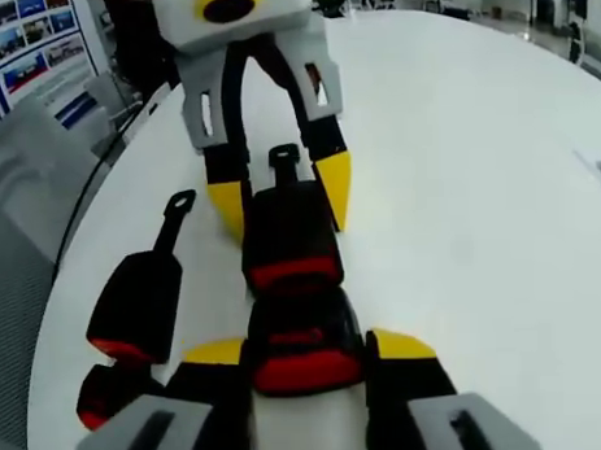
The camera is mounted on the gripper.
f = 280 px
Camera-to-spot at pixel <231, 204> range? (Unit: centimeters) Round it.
About 16 cm.
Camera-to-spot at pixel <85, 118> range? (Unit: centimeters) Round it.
About 123 cm.
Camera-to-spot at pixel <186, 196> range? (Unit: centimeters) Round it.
About 23 cm.
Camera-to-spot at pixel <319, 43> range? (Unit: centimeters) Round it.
About 12 cm.
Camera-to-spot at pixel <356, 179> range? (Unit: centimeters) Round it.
About 21 cm.
